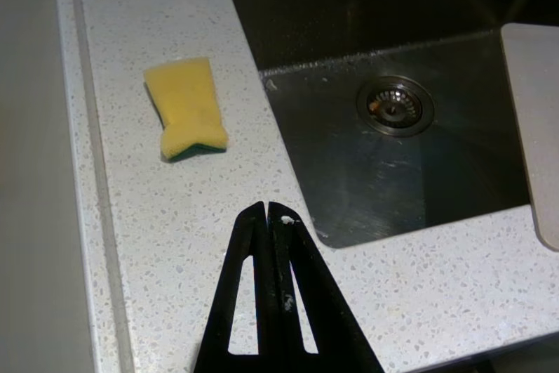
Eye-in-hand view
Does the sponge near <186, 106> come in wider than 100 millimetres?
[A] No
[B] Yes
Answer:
A
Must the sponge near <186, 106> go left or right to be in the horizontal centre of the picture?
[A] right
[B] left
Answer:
A
